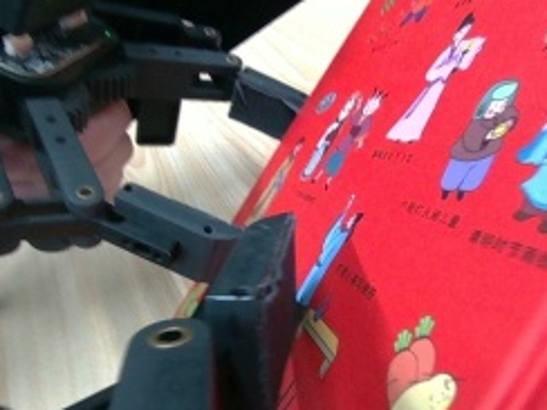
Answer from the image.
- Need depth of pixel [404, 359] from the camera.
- 6.5 cm.
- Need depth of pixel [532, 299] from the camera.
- 5.0 cm.
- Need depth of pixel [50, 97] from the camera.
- 18.4 cm.
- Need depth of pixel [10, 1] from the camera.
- 17.7 cm.
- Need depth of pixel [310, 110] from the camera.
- 20.9 cm.
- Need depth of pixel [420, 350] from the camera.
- 6.3 cm.
